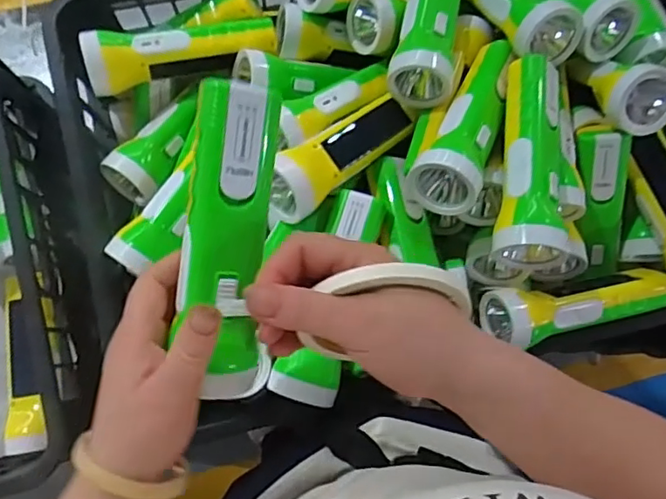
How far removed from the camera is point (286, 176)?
1.448 ft

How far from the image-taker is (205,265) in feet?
1.021

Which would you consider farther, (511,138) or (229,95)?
(511,138)

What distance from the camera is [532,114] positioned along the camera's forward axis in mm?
451

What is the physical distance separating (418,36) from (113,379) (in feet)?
1.165

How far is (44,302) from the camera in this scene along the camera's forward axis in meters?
0.537

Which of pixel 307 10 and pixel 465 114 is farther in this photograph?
pixel 307 10

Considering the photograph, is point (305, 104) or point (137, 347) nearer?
point (137, 347)

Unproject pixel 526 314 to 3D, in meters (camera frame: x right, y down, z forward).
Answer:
(0.159, 0.053, 0.473)

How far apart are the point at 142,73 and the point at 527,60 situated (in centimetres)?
33.1

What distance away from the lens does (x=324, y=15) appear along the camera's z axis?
54.7 centimetres

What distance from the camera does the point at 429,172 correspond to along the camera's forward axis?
439 millimetres

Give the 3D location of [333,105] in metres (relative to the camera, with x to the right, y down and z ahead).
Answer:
(0.001, -0.125, 0.503)

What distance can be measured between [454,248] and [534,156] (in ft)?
0.445

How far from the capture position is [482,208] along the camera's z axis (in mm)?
483

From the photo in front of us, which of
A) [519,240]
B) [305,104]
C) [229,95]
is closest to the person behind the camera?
[229,95]

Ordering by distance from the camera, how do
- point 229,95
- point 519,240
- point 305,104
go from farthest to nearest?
point 305,104
point 519,240
point 229,95

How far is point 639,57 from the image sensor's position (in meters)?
0.508

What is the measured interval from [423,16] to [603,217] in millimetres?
243

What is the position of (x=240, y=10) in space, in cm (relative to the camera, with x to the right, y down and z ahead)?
(-8.6, -22.2, 54.1)

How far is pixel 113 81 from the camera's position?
1.676 ft

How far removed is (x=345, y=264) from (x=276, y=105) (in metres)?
0.094

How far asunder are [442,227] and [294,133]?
16.3 cm
